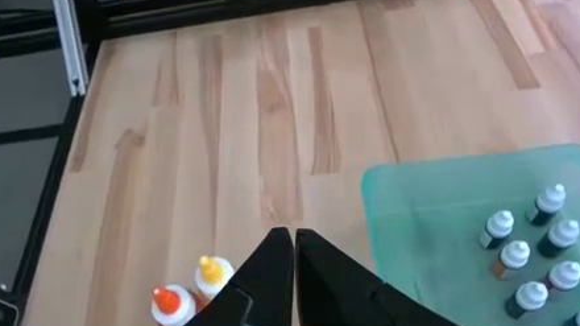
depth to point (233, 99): 522 mm
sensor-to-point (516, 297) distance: 335 mm
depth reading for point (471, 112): 469 mm
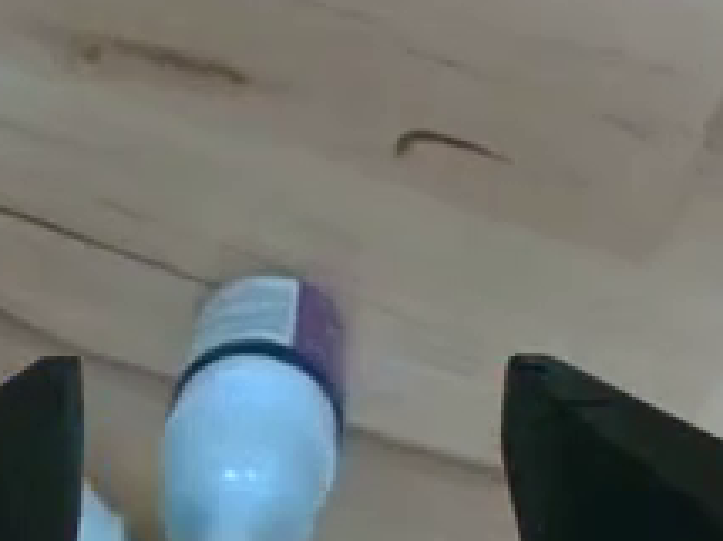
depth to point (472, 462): 145 mm
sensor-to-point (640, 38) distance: 127 mm
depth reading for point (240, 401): 106 mm
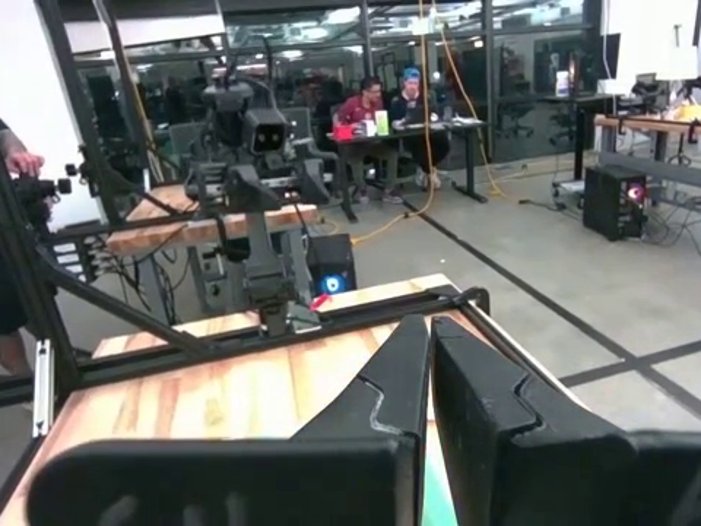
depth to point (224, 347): 901 mm
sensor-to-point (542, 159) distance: 5221 mm
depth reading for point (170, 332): 866 mm
